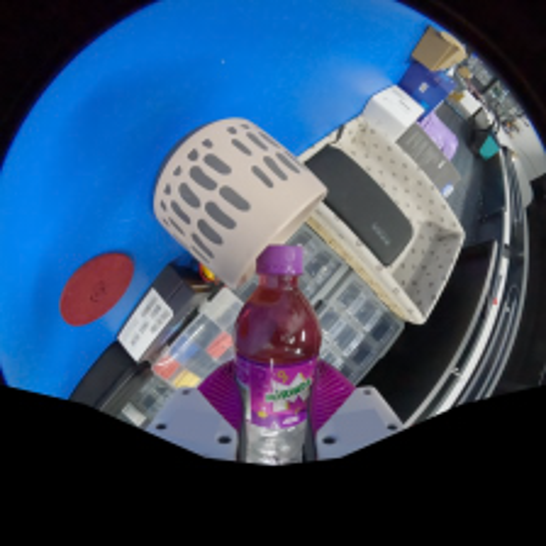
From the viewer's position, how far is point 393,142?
311mm

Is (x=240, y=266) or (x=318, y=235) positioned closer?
(x=240, y=266)

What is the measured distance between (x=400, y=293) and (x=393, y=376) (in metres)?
0.220

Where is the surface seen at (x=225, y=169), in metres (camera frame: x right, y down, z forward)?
(-0.024, -0.052, 0.097)

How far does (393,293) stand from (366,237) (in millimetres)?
100

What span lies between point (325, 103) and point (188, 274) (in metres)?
0.286

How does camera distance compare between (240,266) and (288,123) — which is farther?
(288,123)

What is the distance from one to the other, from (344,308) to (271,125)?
1.059 feet

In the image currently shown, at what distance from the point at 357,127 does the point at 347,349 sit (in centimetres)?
44.8

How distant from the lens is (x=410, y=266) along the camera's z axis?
1.238ft

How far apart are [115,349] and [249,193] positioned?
0.951 ft

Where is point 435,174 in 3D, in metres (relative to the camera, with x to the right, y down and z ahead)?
(0.392, -0.238, 0.359)

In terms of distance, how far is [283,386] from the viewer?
0.336 ft

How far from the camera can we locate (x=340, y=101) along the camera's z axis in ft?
0.695

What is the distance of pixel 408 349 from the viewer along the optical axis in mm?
397

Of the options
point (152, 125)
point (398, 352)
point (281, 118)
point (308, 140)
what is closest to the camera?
point (152, 125)

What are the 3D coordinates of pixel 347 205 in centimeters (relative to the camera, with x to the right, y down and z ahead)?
(11.2, -10.1, 30.0)

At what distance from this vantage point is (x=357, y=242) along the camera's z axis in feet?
0.950

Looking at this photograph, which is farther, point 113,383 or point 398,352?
point 398,352

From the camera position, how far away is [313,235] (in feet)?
1.263

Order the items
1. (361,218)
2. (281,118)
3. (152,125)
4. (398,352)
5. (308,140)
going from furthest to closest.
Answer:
1. (398,352)
2. (361,218)
3. (308,140)
4. (281,118)
5. (152,125)

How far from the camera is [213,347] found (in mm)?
303

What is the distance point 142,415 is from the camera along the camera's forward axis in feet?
1.123
